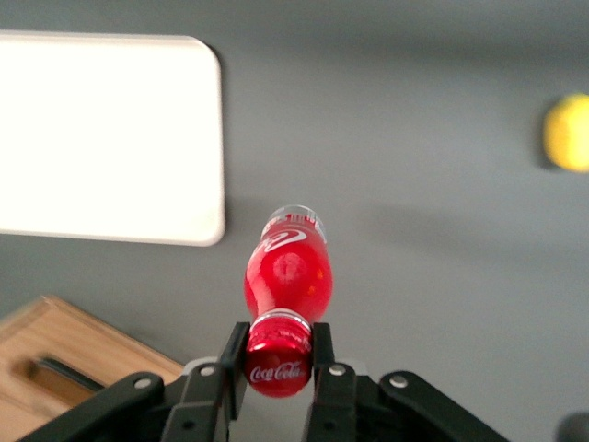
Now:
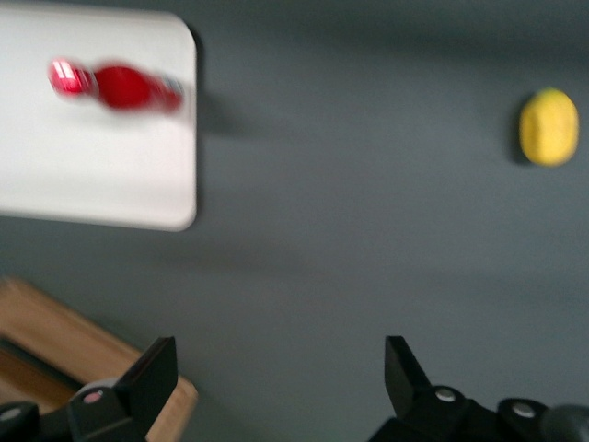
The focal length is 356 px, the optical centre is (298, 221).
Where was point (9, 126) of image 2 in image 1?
[40, 152]
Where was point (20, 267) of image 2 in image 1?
[57, 286]
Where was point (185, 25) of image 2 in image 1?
[209, 49]
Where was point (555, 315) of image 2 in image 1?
[583, 314]
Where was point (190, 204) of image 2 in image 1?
[218, 221]
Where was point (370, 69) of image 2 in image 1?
[393, 80]
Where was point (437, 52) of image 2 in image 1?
[461, 60]
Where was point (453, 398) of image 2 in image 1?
on the gripper
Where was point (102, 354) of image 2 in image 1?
[140, 367]
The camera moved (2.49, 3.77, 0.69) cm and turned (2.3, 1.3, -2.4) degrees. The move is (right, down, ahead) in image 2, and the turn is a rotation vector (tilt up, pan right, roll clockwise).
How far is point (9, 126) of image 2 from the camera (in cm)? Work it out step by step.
Same point in image 1: (40, 152)
Lens distortion: small
With the camera's turn undone = (40, 152) rotated by (-2.3, -1.3, 2.4) degrees = (32, 155)
Parallax in y = 155 - 126 = 29 px
Pixels from centre = 155 - 221 = -66 px
Depth = (focal length · move down - pixels from centre · move ahead) / parallax = (356 · 3.77 - (-66) · 0.69) / 29 = (1342.12 - (-45.54)) / 29 = 1387.66 / 29 = 47.9 cm
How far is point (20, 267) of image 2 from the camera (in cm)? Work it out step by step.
Same point in image 1: (57, 286)
Lens distortion: small
With the camera's turn undone = (57, 286) rotated by (-2.3, -1.3, 2.4) degrees = (40, 291)
Parallax in y = 291 - 267 = 24 px
Pixels from centre = 291 - 221 = 70 px
Depth = (focal length · move down - pixels from centre · move ahead) / parallax = (356 · 3.77 - 70 · 0.69) / 24 = (1342.12 - 48.3) / 24 = 1293.82 / 24 = 53.9 cm
